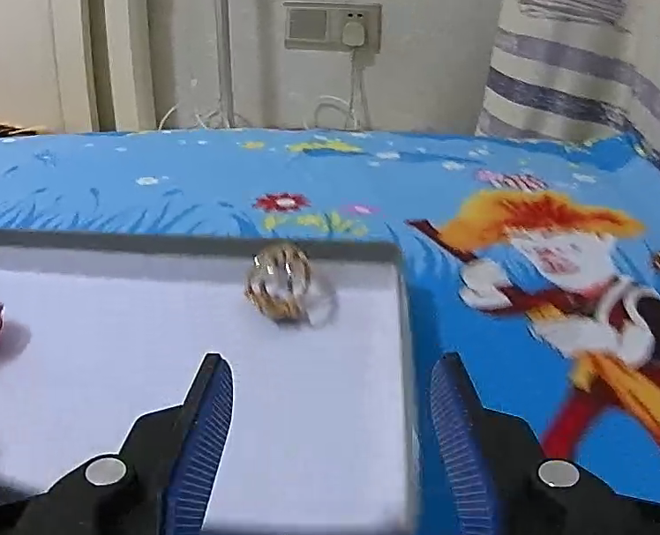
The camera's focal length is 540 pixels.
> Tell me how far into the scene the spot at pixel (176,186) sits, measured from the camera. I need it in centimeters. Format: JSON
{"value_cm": 43.3}
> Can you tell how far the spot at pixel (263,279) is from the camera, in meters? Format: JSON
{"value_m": 0.277}
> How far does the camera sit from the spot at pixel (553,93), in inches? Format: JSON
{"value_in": 24.6}
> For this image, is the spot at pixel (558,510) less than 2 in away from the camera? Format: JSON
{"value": false}
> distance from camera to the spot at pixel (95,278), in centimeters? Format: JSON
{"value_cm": 30.7}
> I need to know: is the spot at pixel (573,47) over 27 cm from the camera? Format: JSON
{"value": true}
